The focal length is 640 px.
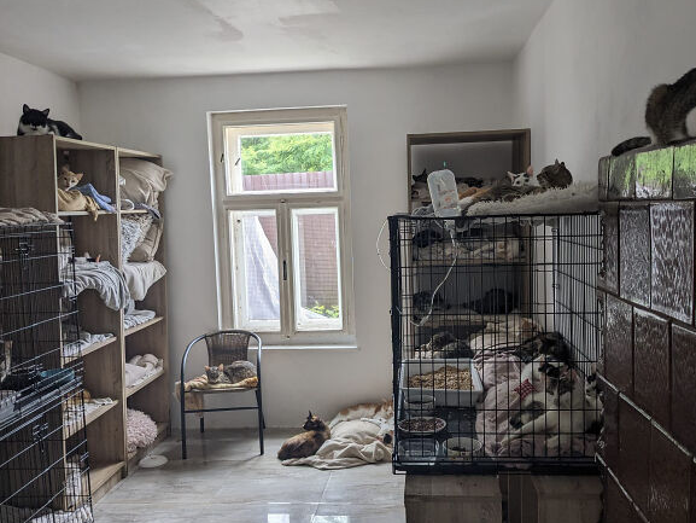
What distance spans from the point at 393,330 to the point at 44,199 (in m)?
2.23

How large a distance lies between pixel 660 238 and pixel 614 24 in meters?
1.30

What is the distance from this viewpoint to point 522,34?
11.7 ft

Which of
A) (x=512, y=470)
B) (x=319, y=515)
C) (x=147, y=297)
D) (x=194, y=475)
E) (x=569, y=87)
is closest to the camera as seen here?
(x=512, y=470)

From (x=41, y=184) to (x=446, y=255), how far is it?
2.07 metres

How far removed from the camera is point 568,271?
2.76 meters

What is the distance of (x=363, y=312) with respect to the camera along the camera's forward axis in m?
4.58

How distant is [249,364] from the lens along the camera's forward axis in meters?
4.44

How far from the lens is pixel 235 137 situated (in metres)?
4.69

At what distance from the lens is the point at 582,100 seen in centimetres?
254

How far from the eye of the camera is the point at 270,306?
4.78 m

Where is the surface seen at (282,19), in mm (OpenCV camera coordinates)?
(-322, -1199, 3212)

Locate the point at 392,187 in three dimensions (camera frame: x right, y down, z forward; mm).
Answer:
(312, -513, 4463)

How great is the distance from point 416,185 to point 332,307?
1.30 m

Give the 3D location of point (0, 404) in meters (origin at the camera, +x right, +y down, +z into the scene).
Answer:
(-1.40, 0.58, 2.65)

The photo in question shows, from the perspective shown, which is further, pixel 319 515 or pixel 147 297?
pixel 147 297

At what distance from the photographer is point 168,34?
3.43 meters

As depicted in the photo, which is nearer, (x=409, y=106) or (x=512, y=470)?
(x=512, y=470)

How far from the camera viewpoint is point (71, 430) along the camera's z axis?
3390 millimetres

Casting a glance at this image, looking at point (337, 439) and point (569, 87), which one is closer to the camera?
point (569, 87)

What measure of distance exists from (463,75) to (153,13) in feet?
6.96

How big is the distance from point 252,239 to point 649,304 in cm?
383

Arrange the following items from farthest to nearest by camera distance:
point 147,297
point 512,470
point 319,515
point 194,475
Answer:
point 147,297, point 194,475, point 319,515, point 512,470
